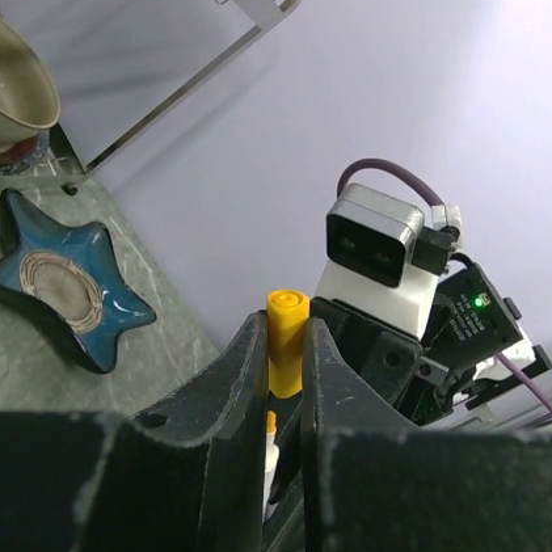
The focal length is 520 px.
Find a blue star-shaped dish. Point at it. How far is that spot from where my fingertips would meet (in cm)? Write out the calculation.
Where the fingertips would meet: pixel (291, 328), depth ≈ 14.9 cm
Blue star-shaped dish: pixel (58, 276), depth ≈ 57.1 cm
Forward = object depth − fingertip depth = 57.1 − 14.9 = 42.2 cm
Right of the fingertips ≈ -27.7 cm
Down from the fingertips ≈ -0.8 cm
Total distance = √(forward² + right² + down²) = √(42.2² + (-27.7)² + (-0.8)²) = 50.5 cm
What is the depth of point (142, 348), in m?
0.647
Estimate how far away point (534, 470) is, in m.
0.032
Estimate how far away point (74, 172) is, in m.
0.683
